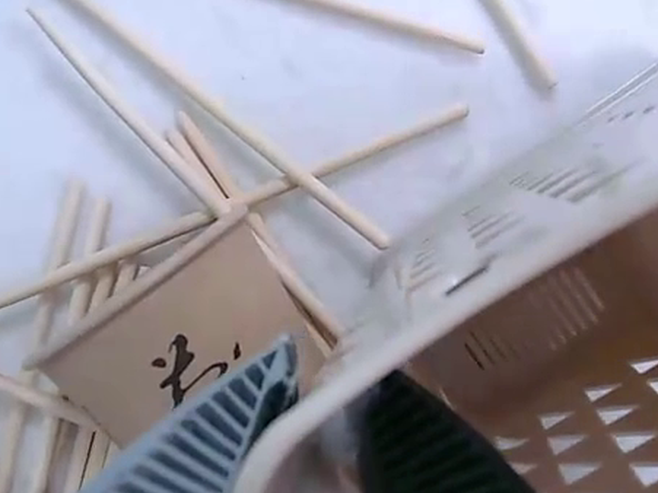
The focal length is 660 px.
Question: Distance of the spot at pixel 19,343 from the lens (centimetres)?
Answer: 23.2 cm

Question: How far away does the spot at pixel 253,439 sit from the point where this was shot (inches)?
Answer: 4.0 in

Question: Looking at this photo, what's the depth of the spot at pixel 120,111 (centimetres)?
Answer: 22.8 cm

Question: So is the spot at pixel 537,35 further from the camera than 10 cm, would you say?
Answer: yes

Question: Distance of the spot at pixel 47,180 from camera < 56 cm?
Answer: yes

